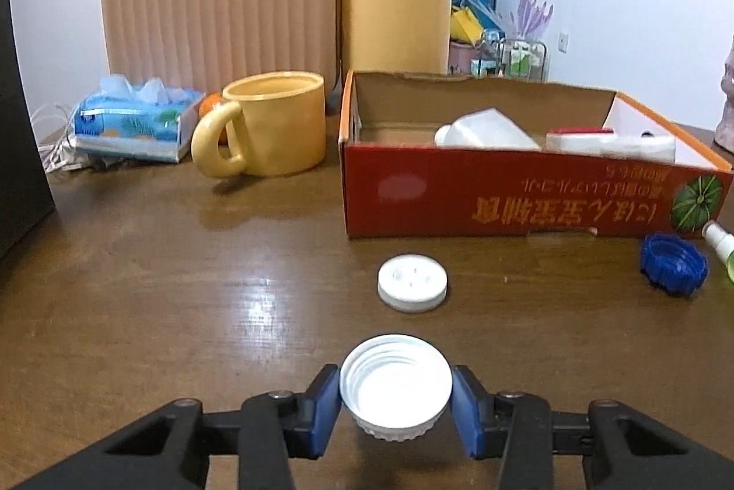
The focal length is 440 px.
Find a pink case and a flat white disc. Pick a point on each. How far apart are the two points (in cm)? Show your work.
Pink case: at (218, 7), depth: about 40.9 cm
Flat white disc: at (413, 282), depth: about 25.2 cm
Difference across the image: about 37.9 cm
Depth difference = 40.9 - 25.2 = 15.7 cm
Total distance = sqrt(difference across the image^2 + depth difference^2) = sqrt(37.9^2 + 15.7^2) = 41.0 cm
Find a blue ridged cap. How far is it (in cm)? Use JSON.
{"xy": [674, 264], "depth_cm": 27.2}
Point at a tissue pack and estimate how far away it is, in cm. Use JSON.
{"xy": [133, 118], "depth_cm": 36.6}
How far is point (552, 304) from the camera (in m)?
0.254
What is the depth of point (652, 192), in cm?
29.0
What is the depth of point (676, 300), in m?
0.259
